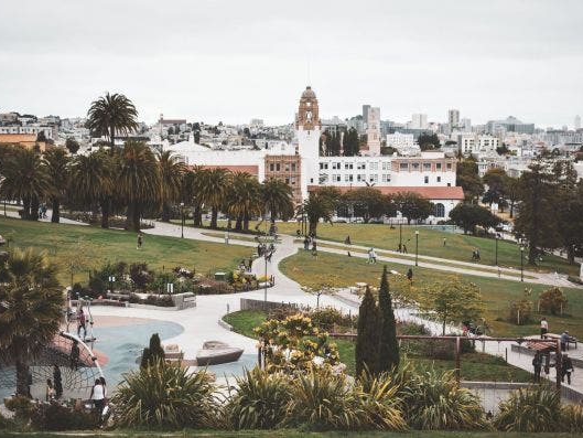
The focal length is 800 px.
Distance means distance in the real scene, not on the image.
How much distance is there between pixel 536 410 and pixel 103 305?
26924 mm

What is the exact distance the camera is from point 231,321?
37901mm

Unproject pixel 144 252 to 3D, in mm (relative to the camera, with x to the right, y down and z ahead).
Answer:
(-10132, 2287, 55254)

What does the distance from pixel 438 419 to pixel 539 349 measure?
34.9ft

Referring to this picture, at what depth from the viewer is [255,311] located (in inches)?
1589

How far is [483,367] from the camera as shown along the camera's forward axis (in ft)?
100

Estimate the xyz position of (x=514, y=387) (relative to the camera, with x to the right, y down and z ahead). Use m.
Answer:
(7.84, 5.94, 27.91)

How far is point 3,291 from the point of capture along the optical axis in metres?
22.8

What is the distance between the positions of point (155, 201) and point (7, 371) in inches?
1711

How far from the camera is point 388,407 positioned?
19.6m

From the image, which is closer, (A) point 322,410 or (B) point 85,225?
(A) point 322,410

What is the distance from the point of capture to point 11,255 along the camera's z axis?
23.8 m

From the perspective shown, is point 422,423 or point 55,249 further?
point 55,249

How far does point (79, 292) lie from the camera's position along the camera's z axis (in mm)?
41831

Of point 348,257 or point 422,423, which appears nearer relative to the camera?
point 422,423

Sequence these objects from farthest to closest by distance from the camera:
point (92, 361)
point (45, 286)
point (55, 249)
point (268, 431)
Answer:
point (55, 249)
point (92, 361)
point (45, 286)
point (268, 431)

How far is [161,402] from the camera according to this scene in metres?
19.8

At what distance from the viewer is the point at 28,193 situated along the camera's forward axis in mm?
62820

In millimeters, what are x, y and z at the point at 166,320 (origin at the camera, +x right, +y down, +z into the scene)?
(-6038, 4918, 38740)

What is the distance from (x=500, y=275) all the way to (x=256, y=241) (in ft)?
70.5

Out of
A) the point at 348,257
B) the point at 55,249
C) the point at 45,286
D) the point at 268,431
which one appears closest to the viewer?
the point at 268,431

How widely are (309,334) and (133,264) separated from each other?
23847 millimetres

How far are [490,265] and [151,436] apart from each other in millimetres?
58517
